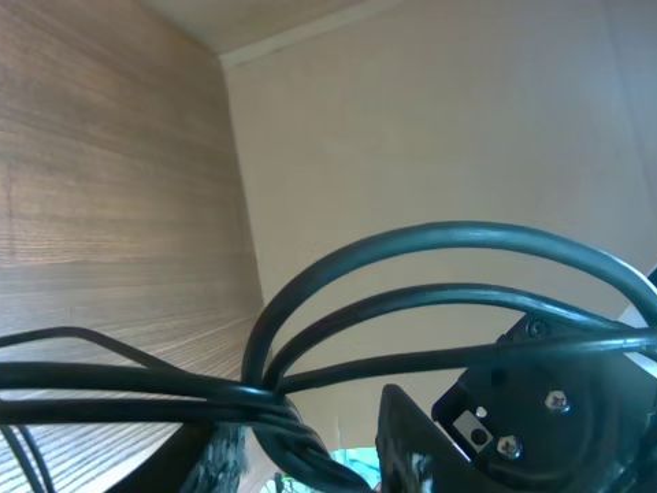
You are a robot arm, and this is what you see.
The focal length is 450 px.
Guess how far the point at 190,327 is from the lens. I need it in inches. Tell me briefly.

25.1 in, roughly.

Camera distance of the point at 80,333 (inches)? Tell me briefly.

Estimated at 18.1 in.

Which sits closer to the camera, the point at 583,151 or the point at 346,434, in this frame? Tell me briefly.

Closer: the point at 583,151

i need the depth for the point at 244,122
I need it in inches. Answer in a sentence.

It's 34.3 in away.

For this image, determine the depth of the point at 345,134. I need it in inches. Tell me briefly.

Maybe 31.7 in.

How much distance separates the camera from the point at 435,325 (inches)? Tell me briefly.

Roughly 30.0 in.

